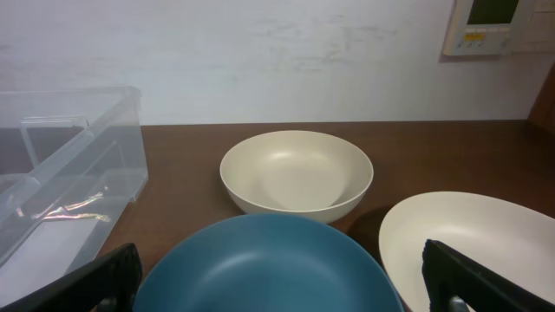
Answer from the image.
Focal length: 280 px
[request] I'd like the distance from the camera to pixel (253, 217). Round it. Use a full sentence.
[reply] The distance between the camera and pixel (253, 217) comes out to 29 cm.
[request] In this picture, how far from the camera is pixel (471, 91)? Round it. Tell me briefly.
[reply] The camera is separated from pixel (471, 91) by 58 cm.
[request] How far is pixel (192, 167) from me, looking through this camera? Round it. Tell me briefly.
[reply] In camera coordinates, pixel (192, 167) has a depth of 47 cm.
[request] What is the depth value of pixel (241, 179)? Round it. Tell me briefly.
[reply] Pixel (241, 179) sits 41 cm from the camera.
